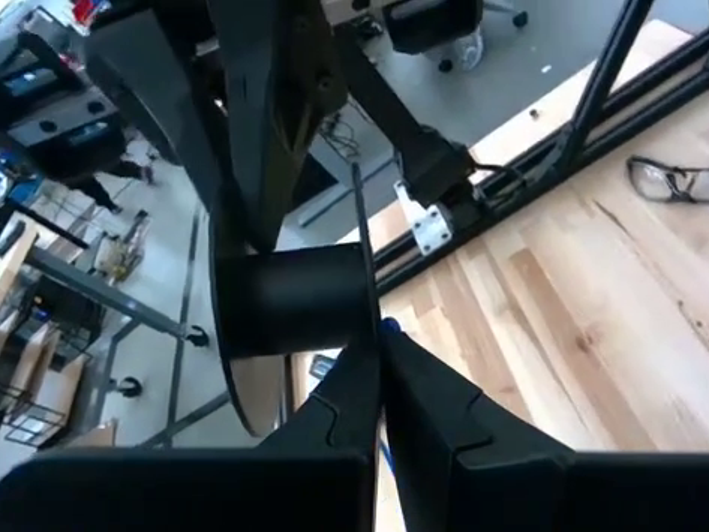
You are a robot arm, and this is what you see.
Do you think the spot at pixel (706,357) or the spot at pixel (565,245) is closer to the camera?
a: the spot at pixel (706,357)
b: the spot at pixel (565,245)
a: the spot at pixel (706,357)

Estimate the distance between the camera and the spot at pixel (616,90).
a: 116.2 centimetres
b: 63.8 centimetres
b: 63.8 centimetres

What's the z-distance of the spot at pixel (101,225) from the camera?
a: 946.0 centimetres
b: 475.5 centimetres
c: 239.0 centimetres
b: 475.5 centimetres

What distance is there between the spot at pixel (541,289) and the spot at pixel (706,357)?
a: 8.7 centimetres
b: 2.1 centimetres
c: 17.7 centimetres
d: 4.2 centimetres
c: 17.7 centimetres

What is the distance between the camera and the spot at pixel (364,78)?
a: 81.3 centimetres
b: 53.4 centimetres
b: 53.4 centimetres

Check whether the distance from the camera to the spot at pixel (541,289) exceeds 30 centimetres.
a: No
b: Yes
b: Yes

